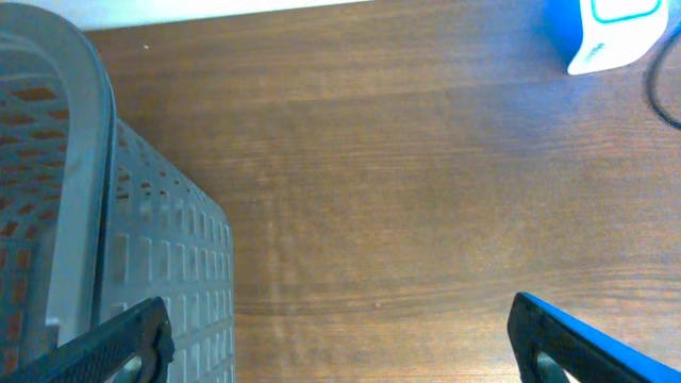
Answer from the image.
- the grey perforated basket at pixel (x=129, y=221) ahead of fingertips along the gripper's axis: 4 in
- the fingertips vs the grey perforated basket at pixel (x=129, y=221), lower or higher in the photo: lower
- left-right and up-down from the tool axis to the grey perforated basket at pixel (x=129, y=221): 5 in left and 1 in down
